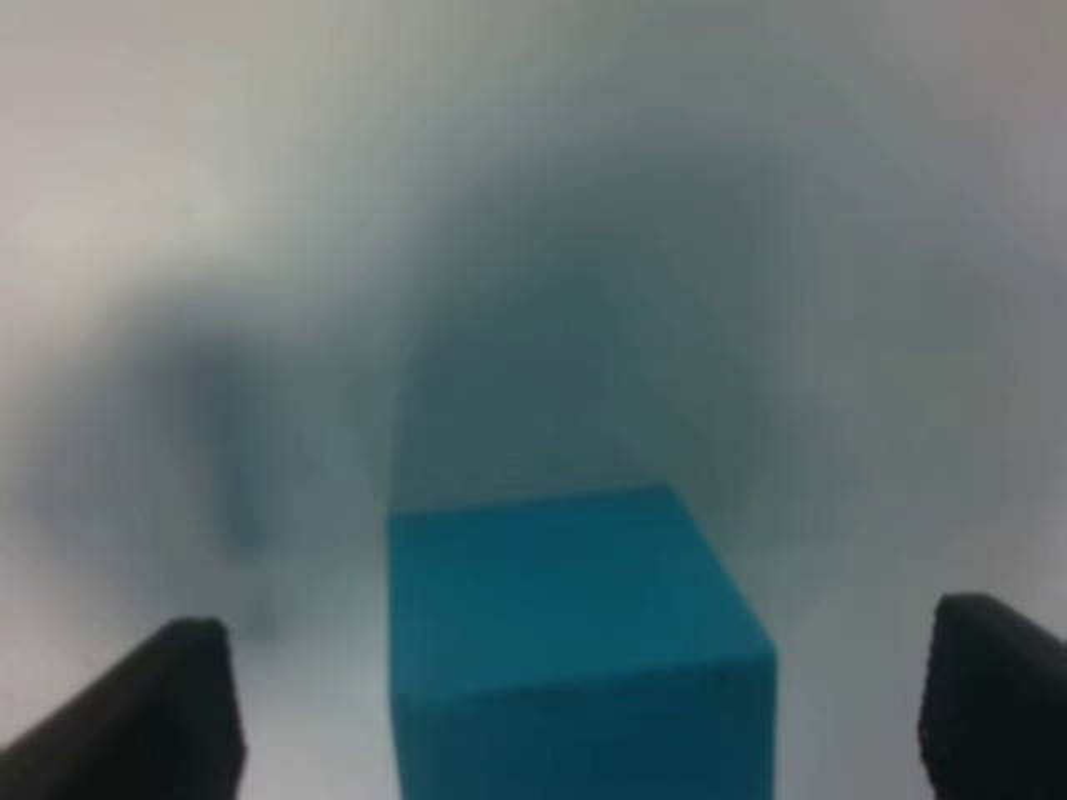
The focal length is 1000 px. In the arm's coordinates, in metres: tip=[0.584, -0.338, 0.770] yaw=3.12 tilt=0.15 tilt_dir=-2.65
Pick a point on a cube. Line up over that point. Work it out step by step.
Cube: at (576, 640)
Where the gripper would land: (569, 664)
Error right in the image ≈ -0.002 m
Error up in the image ≈ 0.013 m
Image right, in the arm's axes = (cos(yaw), sin(yaw)) = (cos(3.12), sin(3.12)) = (-1.000, 0.022)
Image up, in the arm's axes = (-sin(yaw), cos(yaw)) = (-0.022, -1.000)
Move = error right · image right + error up · image up = -0.002 · (-1.000, 0.022) + 0.013 · (-0.022, -1.000) = (0.002, -0.013) m
New position = tip + move = (0.584, -0.338) + (0.002, -0.013) = (0.586, -0.351) m
Distance to move = √(0.002² + (-0.013)²) = 0.013 m
Lined up before moving (within 0.02 m)? 0.013 < 0.02, so yes
